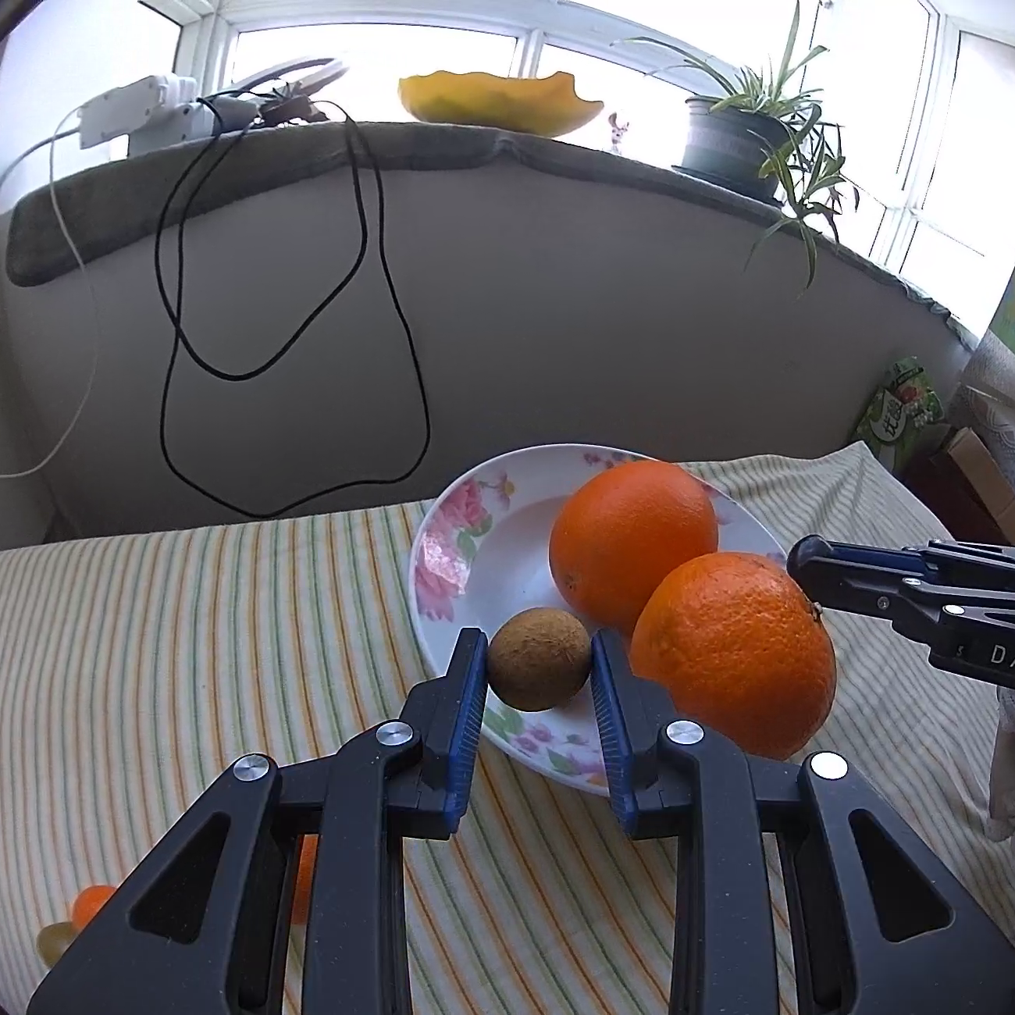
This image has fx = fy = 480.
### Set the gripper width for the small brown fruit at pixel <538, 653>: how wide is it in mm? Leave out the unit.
25

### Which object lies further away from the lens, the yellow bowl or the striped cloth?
yellow bowl

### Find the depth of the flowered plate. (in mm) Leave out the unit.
207

